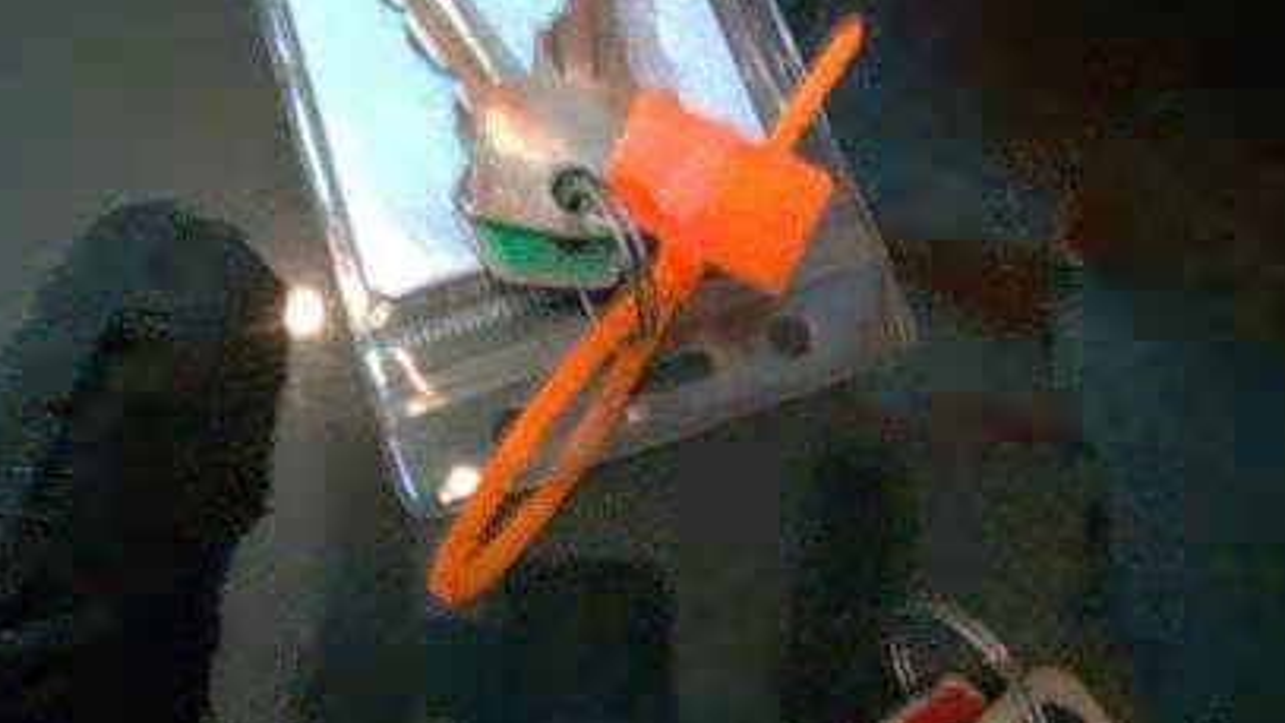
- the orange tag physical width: 0.6in
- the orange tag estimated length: 1.0in
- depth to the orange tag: 5.7in
